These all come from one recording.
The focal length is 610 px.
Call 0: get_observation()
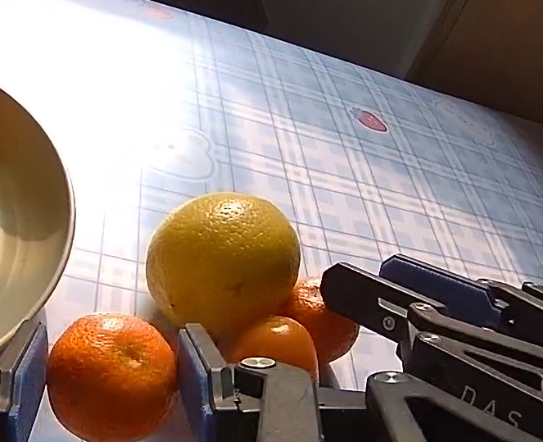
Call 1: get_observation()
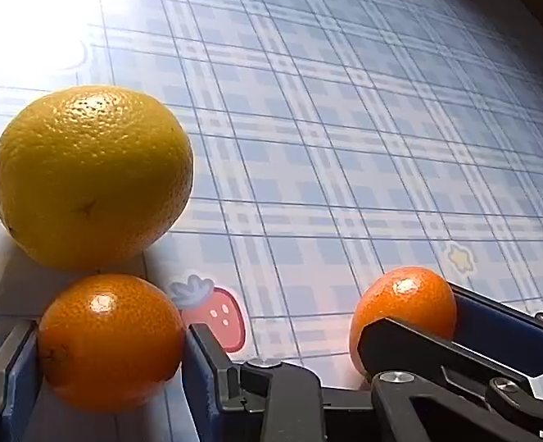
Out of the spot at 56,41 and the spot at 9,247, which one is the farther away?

Of the two, the spot at 56,41 and the spot at 9,247, the farther is the spot at 56,41.

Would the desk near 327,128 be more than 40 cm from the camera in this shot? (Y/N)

N

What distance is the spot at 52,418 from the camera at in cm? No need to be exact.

Seen from the camera, the spot at 52,418 lies at a depth of 15 cm.

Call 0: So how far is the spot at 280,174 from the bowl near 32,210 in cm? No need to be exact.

The direct distance between the spot at 280,174 and the bowl near 32,210 works out to 15 cm.

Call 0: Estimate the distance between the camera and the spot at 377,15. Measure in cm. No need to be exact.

The distance between the lens and the spot at 377,15 is 112 cm.

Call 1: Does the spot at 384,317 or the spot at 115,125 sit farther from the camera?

When the spot at 384,317 and the spot at 115,125 are compared by camera distance, the farther is the spot at 384,317.

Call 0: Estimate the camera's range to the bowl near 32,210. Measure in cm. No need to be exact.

In camera coordinates, the bowl near 32,210 has a depth of 23 cm.

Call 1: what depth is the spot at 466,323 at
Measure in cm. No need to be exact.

Along the camera's viewing axis, the spot at 466,323 is 18 cm out.

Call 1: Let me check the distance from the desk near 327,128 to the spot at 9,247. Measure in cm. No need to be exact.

As the crow flies, the desk near 327,128 to the spot at 9,247 is 16 cm.

